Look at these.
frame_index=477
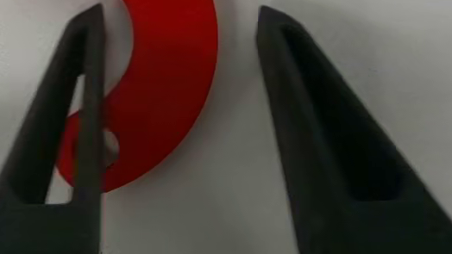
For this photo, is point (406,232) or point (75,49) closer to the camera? point (406,232)
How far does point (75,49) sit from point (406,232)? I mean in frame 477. 2.7 inches
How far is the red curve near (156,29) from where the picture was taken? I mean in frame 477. 4.7 inches
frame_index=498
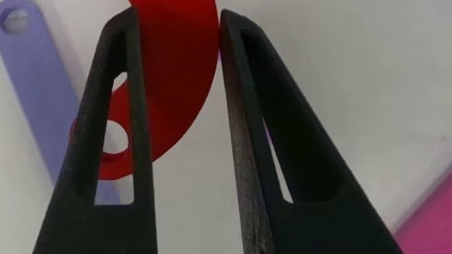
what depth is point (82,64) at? 7.6 inches
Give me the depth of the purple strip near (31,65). 7.3 inches
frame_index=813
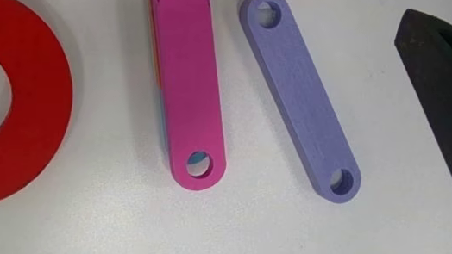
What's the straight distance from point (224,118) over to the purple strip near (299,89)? 1.2 inches
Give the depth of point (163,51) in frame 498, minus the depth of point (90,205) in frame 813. -2.5 inches
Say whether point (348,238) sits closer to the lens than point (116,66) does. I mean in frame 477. yes
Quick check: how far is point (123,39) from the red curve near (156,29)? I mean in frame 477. 0.4 inches
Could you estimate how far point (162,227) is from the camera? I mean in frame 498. 7.7 inches
